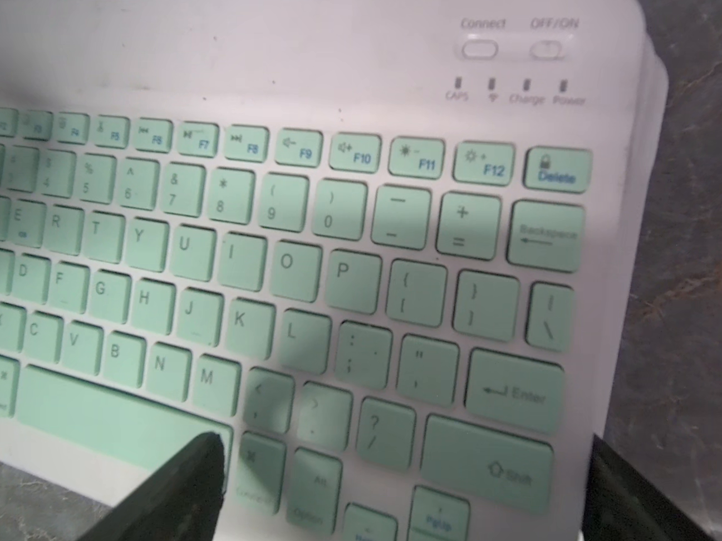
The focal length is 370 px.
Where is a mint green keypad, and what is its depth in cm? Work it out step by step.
Location: (340, 196)
Edge pixels: (315, 205), (364, 212)
Apparent size = √((364 − 315)² + (212 − 205)²) = 49 px
Actual size ≈ 1.4 cm
Depth = focal length × actual size / apparent size = 370 × 1.4 / 49 = 10.6 cm
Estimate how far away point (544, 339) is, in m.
0.088
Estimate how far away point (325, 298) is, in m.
0.101
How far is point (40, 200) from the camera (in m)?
0.126
